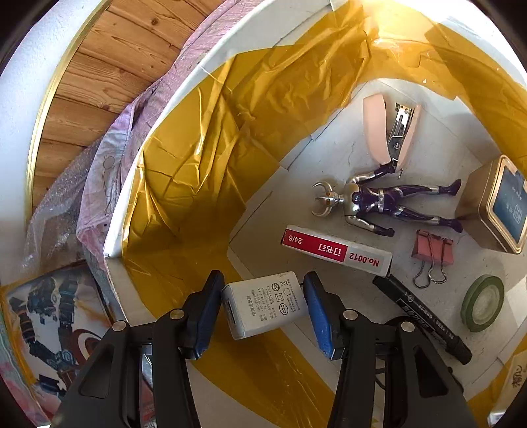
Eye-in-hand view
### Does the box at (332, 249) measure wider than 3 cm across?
No.

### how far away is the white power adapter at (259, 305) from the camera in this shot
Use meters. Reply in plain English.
The depth of the white power adapter at (259, 305) is 0.101 m.

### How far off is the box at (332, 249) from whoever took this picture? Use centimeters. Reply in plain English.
The box at (332, 249) is at a depth of 11.3 cm.

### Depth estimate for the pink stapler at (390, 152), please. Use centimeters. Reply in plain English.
Measured from the camera, the pink stapler at (390, 152) is 11.2 cm away.

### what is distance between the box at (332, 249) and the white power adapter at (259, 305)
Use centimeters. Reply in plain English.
In the real scene, the box at (332, 249) and the white power adapter at (259, 305) are separated by 5.3 cm, point to point.

